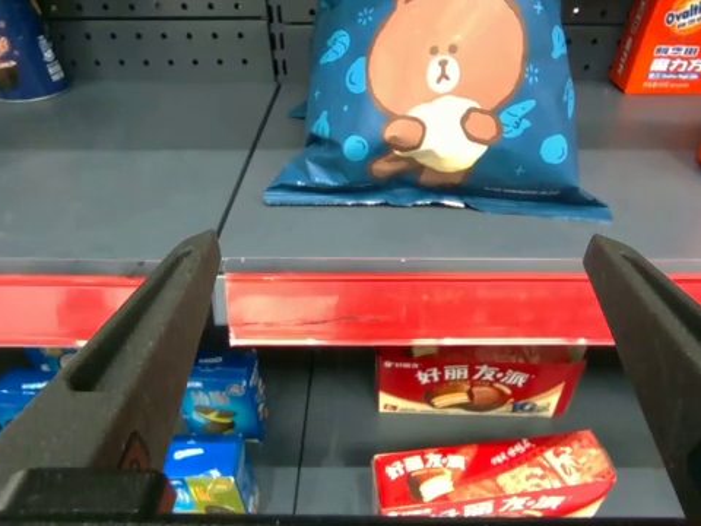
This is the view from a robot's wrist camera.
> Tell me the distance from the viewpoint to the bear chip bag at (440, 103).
26.4 cm.
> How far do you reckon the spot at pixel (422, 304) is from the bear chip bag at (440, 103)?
11.2 cm.
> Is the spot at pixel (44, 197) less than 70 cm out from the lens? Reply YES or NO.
YES.
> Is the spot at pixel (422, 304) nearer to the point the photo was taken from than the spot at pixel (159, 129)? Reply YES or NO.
YES.
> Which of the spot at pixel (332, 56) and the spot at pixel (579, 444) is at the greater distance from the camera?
The spot at pixel (579, 444).
